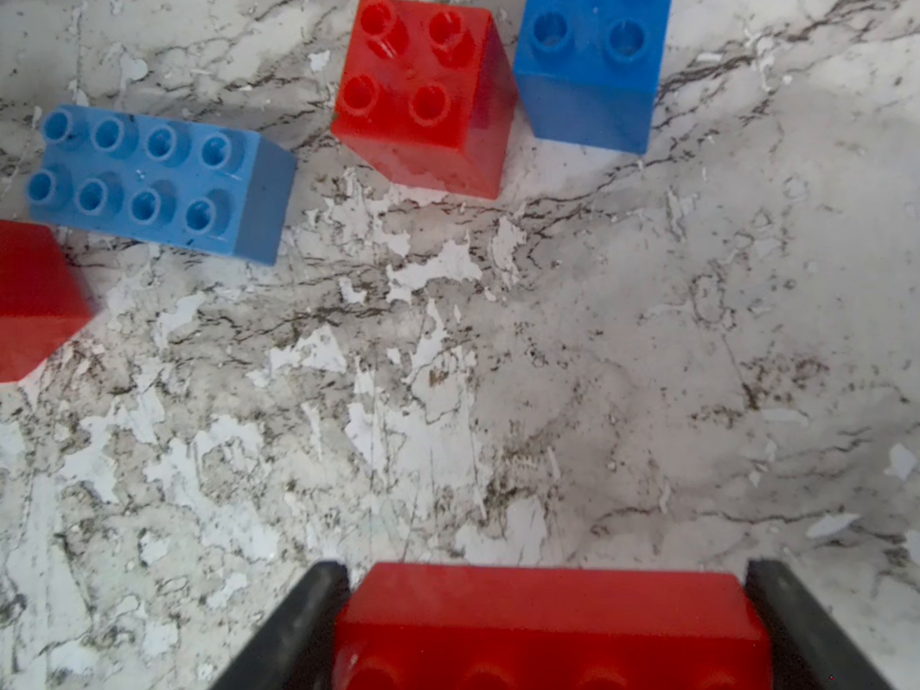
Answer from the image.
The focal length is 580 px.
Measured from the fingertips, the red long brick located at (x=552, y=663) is 3 cm away.
